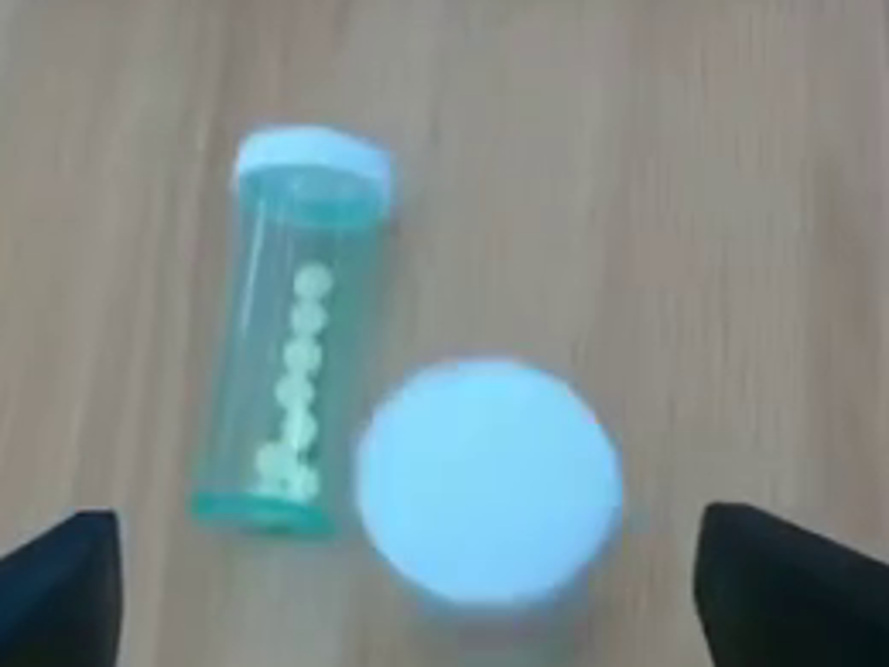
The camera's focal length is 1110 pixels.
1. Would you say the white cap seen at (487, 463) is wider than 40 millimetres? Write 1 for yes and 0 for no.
0
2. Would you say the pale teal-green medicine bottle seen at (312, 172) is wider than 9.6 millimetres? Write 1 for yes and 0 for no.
1
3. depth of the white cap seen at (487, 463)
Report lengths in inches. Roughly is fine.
5 inches
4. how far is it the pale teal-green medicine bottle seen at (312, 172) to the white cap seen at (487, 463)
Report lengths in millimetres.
75 millimetres
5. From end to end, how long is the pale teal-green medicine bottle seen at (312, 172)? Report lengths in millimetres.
65 millimetres
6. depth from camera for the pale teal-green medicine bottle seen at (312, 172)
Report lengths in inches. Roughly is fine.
7 inches
